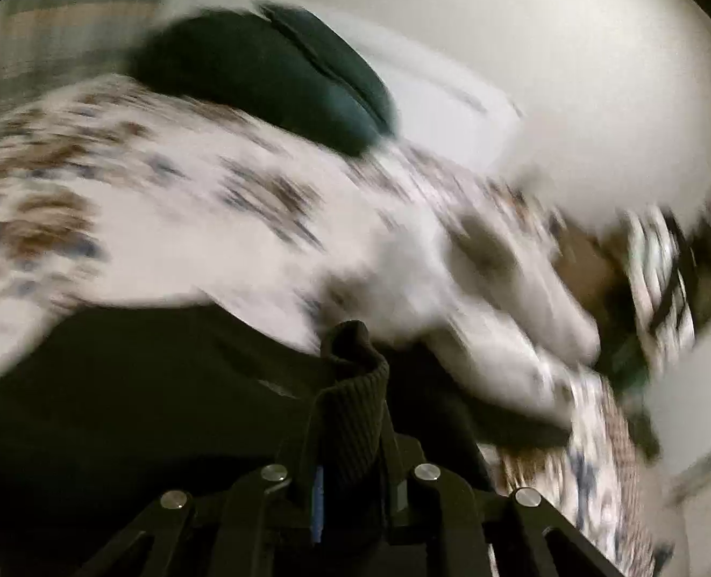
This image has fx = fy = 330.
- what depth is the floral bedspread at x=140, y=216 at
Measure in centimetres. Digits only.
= 36.9
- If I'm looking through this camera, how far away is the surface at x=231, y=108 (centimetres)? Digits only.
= 76.6
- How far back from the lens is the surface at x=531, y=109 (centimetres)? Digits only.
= 130.6
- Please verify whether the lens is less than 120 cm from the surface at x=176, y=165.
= Yes.
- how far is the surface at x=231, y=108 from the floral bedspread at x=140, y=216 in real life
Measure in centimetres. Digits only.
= 56.7
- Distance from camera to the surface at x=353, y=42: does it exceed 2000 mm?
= No.
